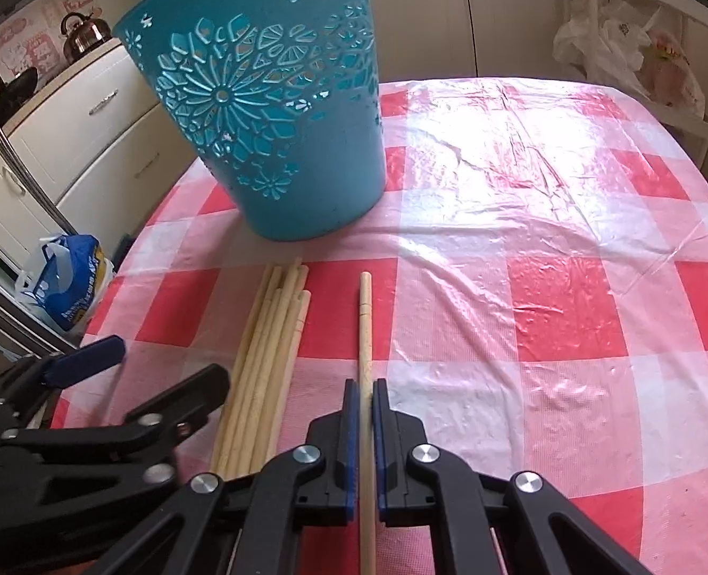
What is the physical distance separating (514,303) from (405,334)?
0.05 meters

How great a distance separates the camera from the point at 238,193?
0.559ft

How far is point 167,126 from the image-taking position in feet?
3.51

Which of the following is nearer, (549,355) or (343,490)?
(343,490)

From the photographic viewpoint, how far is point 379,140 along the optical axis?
17.4 centimetres

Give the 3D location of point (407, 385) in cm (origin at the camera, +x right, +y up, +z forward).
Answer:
(2.2, -4.0, 12.7)

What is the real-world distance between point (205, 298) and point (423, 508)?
171 millimetres

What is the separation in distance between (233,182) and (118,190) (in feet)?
3.88

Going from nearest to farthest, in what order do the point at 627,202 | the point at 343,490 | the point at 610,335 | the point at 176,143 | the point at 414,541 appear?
the point at 343,490
the point at 414,541
the point at 610,335
the point at 627,202
the point at 176,143

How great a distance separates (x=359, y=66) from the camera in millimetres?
128

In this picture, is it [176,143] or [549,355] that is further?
[176,143]

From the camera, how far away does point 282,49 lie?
101mm

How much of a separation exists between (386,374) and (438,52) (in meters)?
0.96

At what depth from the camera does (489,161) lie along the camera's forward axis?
0.20 meters

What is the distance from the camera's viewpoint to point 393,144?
0.23m

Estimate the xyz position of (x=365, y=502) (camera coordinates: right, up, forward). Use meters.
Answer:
(0.003, -0.078, 0.101)

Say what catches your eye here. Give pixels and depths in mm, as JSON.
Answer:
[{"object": "single chopstick", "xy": [365, 327], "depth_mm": 145}]

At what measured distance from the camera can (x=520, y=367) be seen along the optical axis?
0.388 feet
